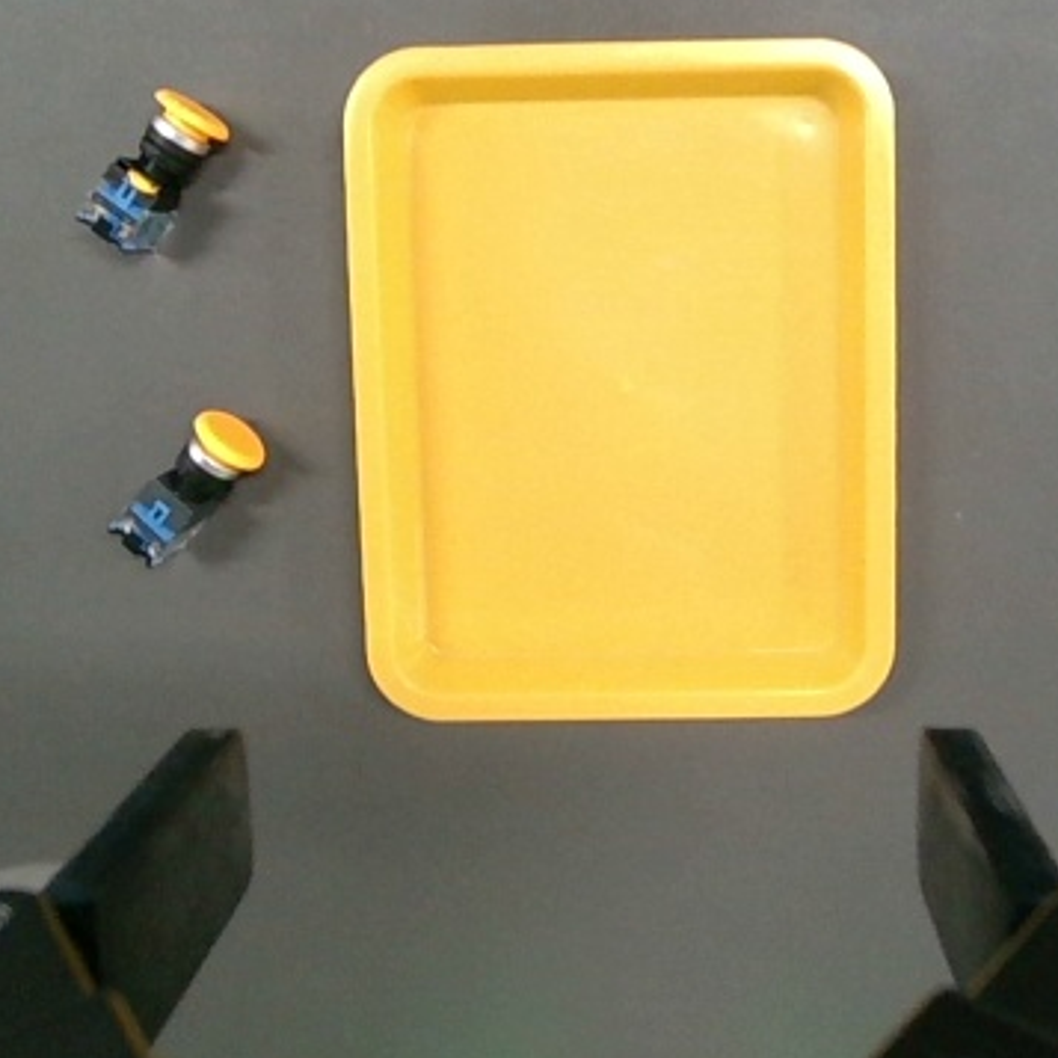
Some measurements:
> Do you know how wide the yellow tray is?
268 mm
